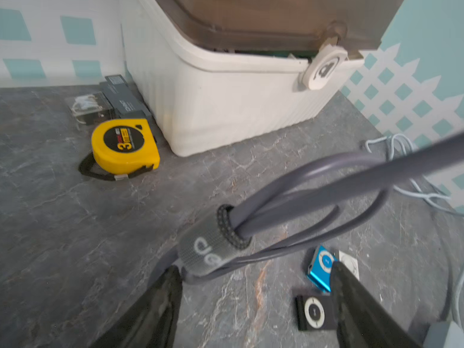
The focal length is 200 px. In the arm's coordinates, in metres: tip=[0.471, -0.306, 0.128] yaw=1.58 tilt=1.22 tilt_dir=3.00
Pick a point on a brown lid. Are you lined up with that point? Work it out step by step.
Brown lid: at (262, 17)
Spot straight below the gripper: (203, 310)
Offset right in the image ≈ -0.017 m, after correcting for the viewing angle (in raw pixels, the point is right of the landing spot)
Offset up in the image ≈ 0.155 m
Image right, in the arm's axes = (cos(yaw), sin(yaw)) = (cos(1.58), sin(1.58)) = (-0.009, 1.000)
Image up, in the arm's axes = (-sin(yaw), cos(yaw)) = (-1.000, -0.009)
Move = offset right × image right + offset up × image up = -0.017 × (-0.009, 1.000) + 0.155 × (-1.000, -0.009) = (-0.155, -0.018) m
Goal = tip + move = (0.471, -0.306) + (-0.155, -0.018) = (0.316, -0.324) m
Distance to move = √((-0.155)² + (-0.018)²) = 0.156 m
Lined up (within 0.02 m)? 0.156 ≥ 0.02, so no
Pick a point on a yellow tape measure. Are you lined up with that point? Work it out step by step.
Yellow tape measure: at (124, 145)
Spot straight below the gripper: (203, 310)
Offset right in the image ≈ -0.106 m
Offset up in the image ≈ 0.118 m
Image right, in the arm's axes = (cos(yaw), sin(yaw)) = (cos(1.58), sin(1.58)) = (-0.009, 1.000)
Image up, in the arm's axes = (-sin(yaw), cos(yaw)) = (-1.000, -0.009)
Move = offset right × image right + offset up × image up = -0.106 × (-0.009, 1.000) + 0.118 × (-1.000, -0.009) = (-0.117, -0.107) m
Goal = tip + move = (0.471, -0.306) + (-0.117, -0.107) = (0.354, -0.413) m
Distance to move = √((-0.117)² + (-0.107)²) = 0.159 m
Lined up (within 0.02 m)? 0.159 ≥ 0.02, so no
